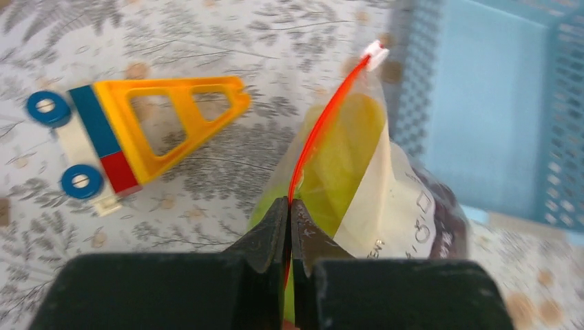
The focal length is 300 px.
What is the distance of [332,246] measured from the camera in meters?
0.088

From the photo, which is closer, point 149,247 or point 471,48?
point 149,247

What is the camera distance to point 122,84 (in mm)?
257

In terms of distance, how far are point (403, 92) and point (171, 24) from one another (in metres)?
0.254

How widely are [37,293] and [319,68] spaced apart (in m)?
0.345

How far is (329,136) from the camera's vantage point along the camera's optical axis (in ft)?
0.534

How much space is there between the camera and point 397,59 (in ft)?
1.136

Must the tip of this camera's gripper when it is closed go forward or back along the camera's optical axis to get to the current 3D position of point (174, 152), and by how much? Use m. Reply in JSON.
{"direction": "forward", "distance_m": 0.114}

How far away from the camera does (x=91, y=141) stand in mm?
239

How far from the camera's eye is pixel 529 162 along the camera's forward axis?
35.9cm

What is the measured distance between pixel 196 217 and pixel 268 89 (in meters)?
0.152

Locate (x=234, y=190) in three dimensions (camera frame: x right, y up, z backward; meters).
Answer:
(-0.059, -0.023, -0.297)

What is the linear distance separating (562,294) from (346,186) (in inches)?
14.55

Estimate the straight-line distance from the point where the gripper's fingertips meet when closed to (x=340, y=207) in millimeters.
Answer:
29

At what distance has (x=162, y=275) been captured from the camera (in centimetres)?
3.3

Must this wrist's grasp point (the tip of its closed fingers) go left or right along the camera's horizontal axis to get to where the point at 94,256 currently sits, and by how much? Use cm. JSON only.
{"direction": "left", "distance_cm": 2.1}

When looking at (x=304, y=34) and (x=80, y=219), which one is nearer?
(x=80, y=219)

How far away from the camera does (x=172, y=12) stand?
309 mm

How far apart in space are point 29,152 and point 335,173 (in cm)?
28.9

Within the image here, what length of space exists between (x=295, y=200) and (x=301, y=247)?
0.055 m

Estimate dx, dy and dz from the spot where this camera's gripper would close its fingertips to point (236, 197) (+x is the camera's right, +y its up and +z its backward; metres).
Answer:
(-0.055, -0.011, -0.147)

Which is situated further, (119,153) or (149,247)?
(149,247)

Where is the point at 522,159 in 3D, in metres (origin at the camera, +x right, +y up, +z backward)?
(0.280, 0.011, -0.358)

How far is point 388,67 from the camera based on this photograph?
343mm

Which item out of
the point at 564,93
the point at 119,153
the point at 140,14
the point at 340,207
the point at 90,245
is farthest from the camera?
the point at 564,93

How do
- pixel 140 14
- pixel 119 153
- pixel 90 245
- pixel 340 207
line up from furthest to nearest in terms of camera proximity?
pixel 140 14 → pixel 90 245 → pixel 119 153 → pixel 340 207

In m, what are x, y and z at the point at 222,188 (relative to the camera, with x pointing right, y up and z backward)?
(-0.071, -0.020, -0.295)
